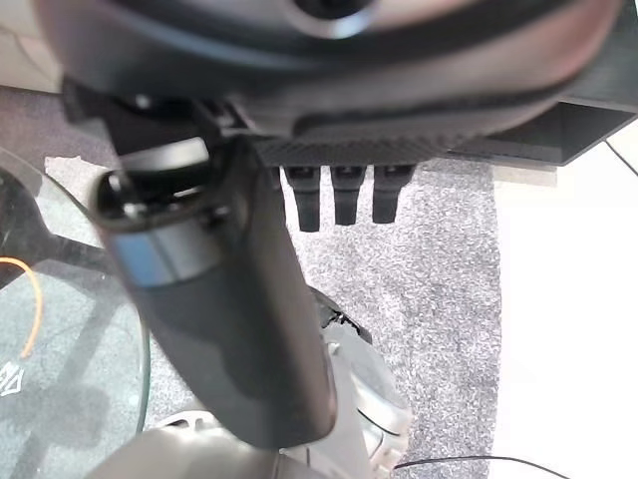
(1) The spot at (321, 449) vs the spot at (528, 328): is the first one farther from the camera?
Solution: No
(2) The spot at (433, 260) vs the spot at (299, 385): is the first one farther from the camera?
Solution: Yes
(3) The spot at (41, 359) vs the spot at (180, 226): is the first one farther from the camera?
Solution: Yes
